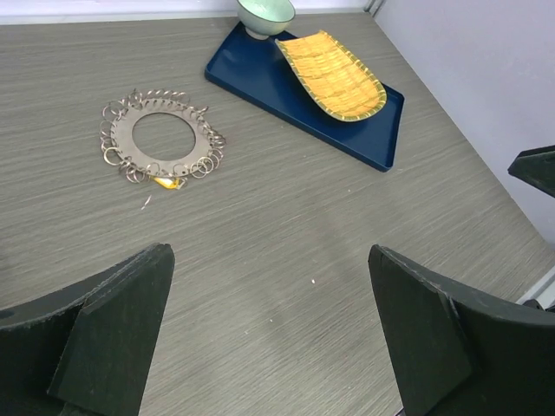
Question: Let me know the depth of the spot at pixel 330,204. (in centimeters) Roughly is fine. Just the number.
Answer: 53

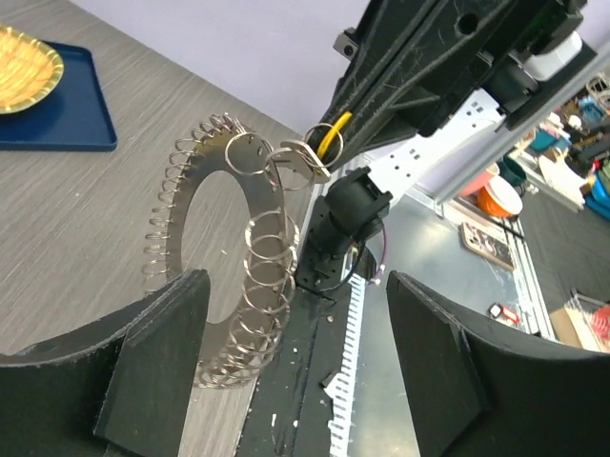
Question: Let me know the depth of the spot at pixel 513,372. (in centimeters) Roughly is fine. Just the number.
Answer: 6

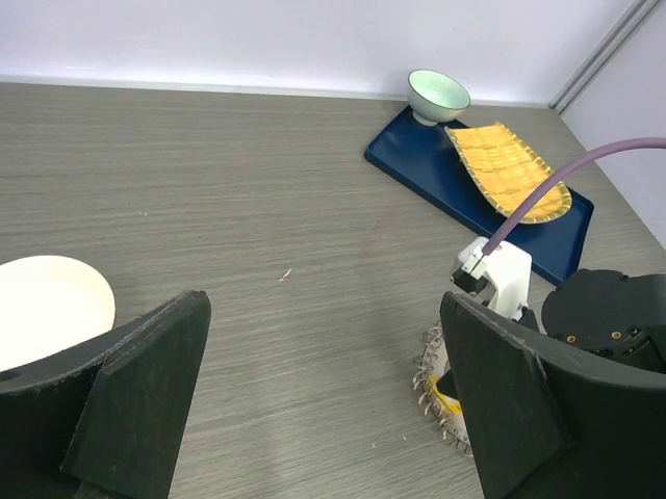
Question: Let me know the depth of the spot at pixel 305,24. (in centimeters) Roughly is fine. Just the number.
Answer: 61

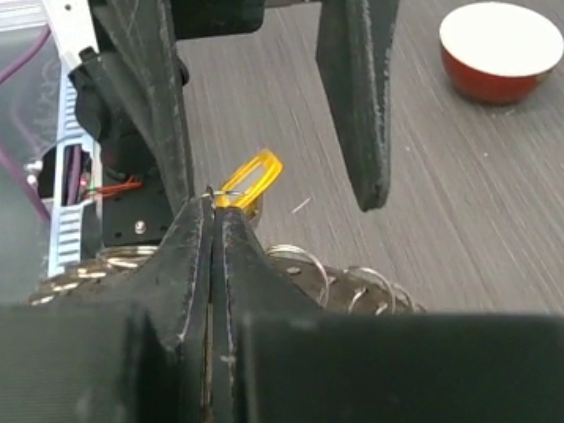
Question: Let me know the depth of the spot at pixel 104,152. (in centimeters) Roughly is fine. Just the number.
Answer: 55

